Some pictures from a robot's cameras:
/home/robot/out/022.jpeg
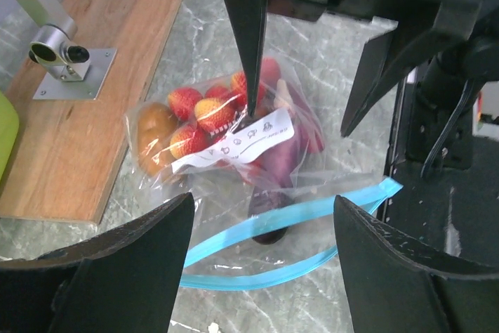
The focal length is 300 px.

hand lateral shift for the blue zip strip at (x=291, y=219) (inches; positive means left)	-0.6
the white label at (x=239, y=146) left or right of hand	left
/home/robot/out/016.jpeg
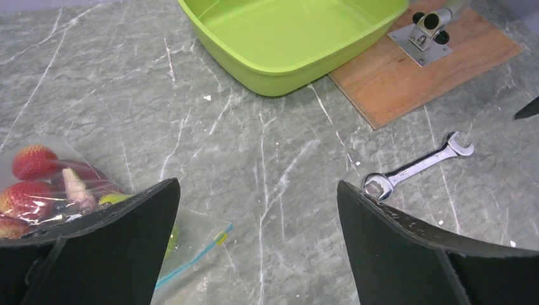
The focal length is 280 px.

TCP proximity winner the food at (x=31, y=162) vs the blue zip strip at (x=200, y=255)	blue zip strip
